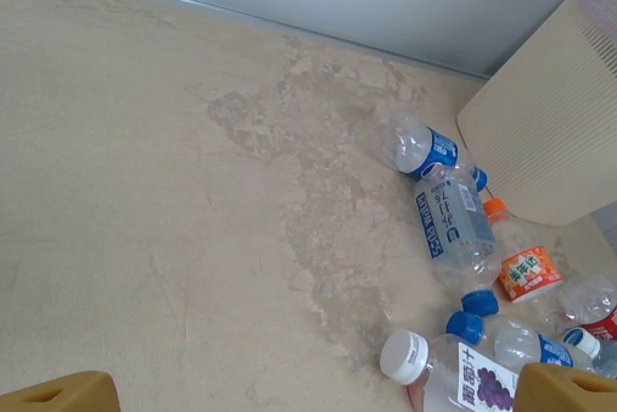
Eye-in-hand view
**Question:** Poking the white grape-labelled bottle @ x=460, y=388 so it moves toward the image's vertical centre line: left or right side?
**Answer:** Right

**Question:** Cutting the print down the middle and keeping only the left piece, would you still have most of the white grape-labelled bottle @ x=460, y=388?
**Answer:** No

